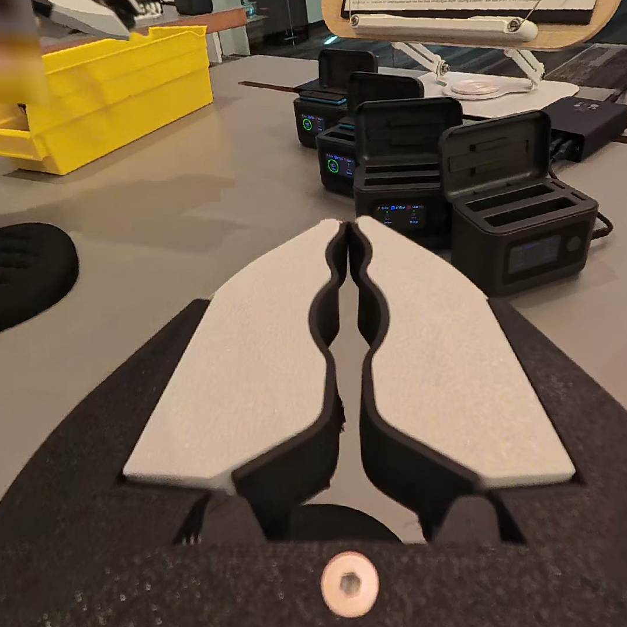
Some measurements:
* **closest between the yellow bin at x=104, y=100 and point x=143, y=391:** point x=143, y=391
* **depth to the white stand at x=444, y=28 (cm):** 43.1
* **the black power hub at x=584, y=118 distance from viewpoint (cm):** 40.4
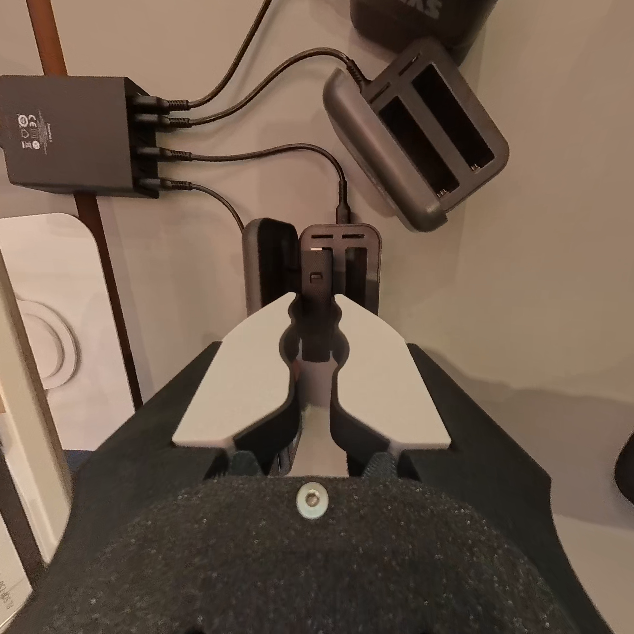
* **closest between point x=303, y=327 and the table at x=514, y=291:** point x=303, y=327
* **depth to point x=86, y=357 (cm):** 24.8
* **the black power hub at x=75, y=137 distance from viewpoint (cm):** 18.2
